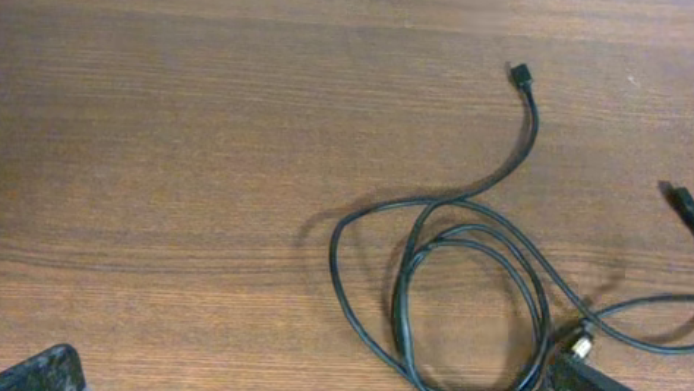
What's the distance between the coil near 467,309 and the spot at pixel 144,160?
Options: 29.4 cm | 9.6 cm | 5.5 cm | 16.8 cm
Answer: 29.4 cm
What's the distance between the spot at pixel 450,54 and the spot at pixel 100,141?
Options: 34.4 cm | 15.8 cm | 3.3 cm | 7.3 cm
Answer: 34.4 cm
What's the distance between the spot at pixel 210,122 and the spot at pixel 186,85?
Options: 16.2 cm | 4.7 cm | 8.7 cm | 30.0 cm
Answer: 4.7 cm
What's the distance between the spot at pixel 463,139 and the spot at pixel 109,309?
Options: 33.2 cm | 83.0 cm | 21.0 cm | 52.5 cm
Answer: 33.2 cm
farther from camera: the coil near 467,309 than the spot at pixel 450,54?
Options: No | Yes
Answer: No
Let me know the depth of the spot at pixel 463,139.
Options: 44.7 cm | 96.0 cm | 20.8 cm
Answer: 44.7 cm
